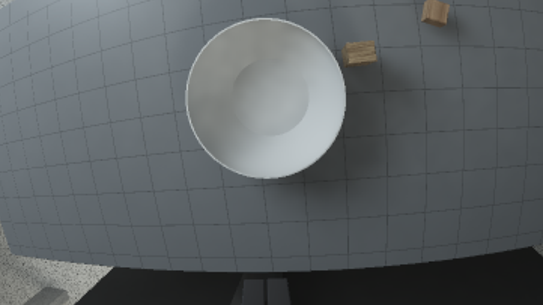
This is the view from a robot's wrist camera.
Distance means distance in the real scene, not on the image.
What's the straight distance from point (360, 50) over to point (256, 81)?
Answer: 6 inches
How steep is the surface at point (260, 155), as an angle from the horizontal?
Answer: 46°
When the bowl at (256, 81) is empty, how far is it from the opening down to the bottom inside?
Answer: 2 inches
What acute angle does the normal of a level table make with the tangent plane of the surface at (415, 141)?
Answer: 90°
